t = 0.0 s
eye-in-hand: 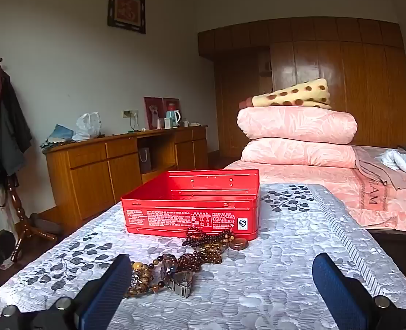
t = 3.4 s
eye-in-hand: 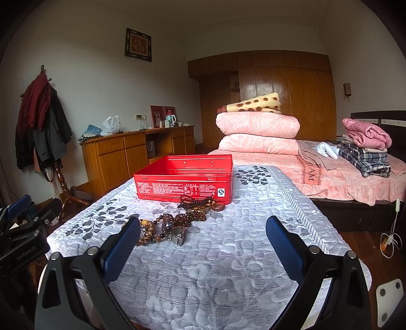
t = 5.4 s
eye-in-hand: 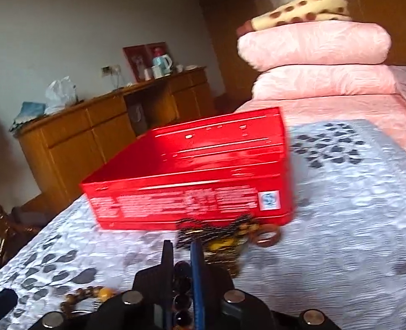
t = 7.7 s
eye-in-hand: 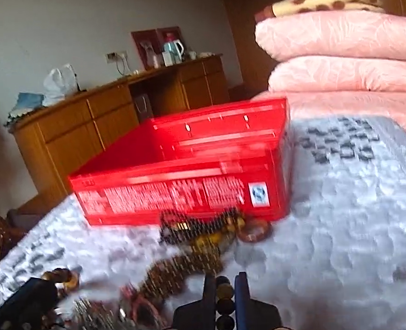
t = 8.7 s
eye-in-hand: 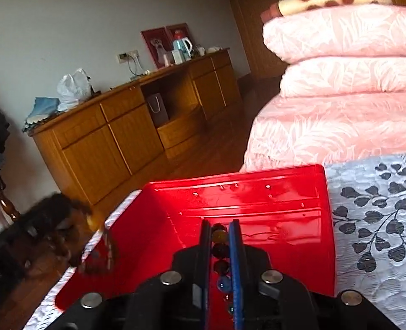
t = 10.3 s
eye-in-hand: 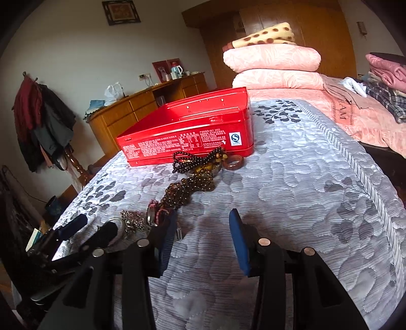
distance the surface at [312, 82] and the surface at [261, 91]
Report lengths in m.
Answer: about 0.35 metres
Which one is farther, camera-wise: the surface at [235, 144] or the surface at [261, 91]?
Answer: the surface at [261, 91]
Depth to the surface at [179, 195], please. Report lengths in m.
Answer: about 0.18 metres
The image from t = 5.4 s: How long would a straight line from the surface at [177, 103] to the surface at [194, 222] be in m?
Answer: about 2.39 metres
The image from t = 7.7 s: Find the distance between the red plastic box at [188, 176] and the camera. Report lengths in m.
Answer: about 0.25 metres
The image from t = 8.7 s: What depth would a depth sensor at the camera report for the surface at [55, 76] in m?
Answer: about 1.71 metres
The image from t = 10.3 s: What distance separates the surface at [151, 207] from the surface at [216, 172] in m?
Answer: about 0.09 metres
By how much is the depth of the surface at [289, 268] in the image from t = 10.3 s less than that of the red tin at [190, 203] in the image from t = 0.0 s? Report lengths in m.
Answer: 0.29 metres
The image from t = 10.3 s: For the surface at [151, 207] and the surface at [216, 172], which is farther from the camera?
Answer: the surface at [216, 172]
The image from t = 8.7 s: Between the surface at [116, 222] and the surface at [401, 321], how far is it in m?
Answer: about 0.32 metres
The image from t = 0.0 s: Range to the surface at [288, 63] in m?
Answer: about 3.19 metres
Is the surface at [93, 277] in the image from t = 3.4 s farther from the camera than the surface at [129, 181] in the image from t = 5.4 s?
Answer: no
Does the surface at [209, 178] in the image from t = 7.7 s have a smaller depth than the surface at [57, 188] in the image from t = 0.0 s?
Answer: yes
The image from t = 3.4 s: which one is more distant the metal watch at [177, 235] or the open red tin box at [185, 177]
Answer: the open red tin box
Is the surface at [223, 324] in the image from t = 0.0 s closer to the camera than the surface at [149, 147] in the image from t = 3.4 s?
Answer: yes
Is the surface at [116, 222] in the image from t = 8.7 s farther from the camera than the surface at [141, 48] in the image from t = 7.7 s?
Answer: no
